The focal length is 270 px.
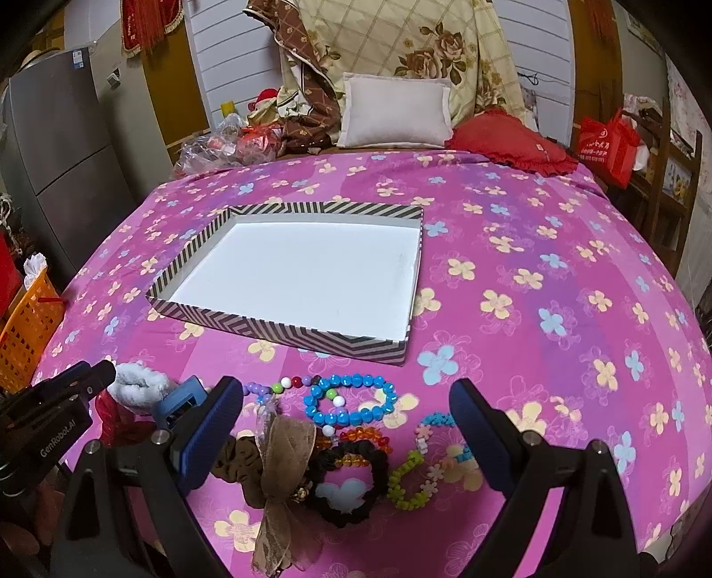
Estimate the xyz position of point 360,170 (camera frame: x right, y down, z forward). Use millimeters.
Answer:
(38, -295, 547)

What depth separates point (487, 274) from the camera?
292 millimetres

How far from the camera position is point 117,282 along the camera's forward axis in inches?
15.98

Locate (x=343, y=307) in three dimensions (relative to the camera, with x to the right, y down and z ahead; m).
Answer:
(0.000, 0.003, 0.285)

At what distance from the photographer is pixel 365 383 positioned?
0.22 m

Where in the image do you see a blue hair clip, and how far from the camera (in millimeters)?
(180, 400), 196 millimeters

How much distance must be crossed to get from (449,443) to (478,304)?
0.498 feet

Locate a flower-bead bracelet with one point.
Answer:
[427, 463]

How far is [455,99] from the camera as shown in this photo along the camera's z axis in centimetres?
76.3

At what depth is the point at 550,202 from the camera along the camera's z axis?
0.41 m

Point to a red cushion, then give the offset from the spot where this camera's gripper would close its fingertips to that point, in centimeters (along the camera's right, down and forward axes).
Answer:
(512,142), offset (47.1, -48.8, 42.3)

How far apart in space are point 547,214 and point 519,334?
1.034 ft

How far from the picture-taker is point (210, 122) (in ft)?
3.33

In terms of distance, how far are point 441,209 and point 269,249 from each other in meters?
0.28

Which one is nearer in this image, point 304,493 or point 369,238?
point 304,493

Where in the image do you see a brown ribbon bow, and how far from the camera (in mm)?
[281,463], 140 mm

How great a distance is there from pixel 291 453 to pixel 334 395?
0.07m

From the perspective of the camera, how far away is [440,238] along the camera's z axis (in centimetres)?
35.2

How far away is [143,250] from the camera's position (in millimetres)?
474

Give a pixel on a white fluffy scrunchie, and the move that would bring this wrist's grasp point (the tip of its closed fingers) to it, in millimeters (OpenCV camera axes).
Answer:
[138, 385], offset (-201, 43, 73)

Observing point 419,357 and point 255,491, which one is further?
point 419,357

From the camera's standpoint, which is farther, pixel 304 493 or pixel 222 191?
pixel 222 191

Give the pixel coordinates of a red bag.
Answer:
[608,142]
